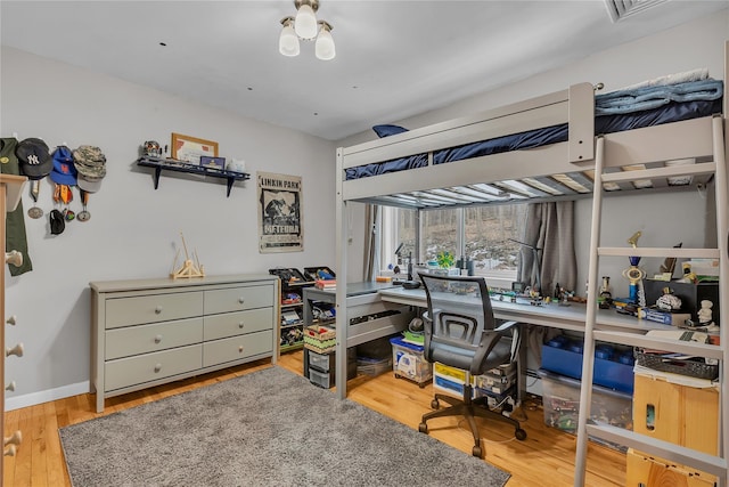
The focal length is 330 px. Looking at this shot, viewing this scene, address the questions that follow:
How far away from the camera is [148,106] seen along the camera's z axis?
9.87 feet

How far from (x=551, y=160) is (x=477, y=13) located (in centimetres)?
112

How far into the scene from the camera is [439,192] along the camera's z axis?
8.51 feet

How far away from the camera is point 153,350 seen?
2629mm

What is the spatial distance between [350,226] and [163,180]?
2081 mm

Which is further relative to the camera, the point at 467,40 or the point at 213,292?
the point at 213,292

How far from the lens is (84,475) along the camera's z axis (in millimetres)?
1716

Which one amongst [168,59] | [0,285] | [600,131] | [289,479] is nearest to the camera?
[0,285]

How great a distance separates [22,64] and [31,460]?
2.67m

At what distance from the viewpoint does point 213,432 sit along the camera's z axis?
83.7 inches

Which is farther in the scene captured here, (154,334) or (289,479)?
(154,334)

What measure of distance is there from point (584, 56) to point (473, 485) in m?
2.92

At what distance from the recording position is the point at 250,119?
371 cm

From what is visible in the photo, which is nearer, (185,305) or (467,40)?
(467,40)

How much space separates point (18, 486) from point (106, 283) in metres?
1.39

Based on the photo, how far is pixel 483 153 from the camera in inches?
71.2

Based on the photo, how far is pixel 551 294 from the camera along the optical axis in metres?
2.55

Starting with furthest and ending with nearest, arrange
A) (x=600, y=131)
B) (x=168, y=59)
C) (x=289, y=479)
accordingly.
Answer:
(x=168, y=59)
(x=289, y=479)
(x=600, y=131)

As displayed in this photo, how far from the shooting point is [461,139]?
6.11ft

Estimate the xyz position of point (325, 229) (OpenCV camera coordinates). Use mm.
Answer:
(-526, -183, 4461)

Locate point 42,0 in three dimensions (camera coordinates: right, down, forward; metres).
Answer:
(-1.88, -1.42, 1.95)

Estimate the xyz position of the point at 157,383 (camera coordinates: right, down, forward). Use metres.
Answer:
(-1.64, 1.11, 2.64)

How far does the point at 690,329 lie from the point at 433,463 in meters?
1.50
